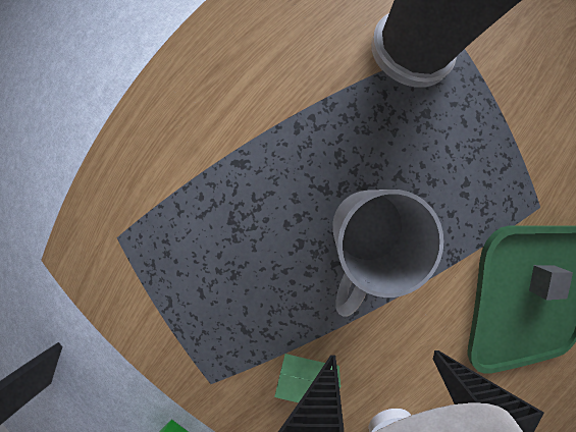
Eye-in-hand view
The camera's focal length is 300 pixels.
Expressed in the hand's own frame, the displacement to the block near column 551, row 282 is 22.4 centimeters right, 0.4 centimeters up and 10.2 centimeters forward.
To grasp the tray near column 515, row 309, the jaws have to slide right.
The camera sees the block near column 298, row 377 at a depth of 28.0 centimeters.
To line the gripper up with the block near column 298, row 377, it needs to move 6.0 centimeters left.
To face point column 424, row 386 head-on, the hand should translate 9.5 centimeters right and 14.4 centimeters down.
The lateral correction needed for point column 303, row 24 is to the left.
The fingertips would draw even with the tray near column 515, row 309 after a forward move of 13.7 centimeters.
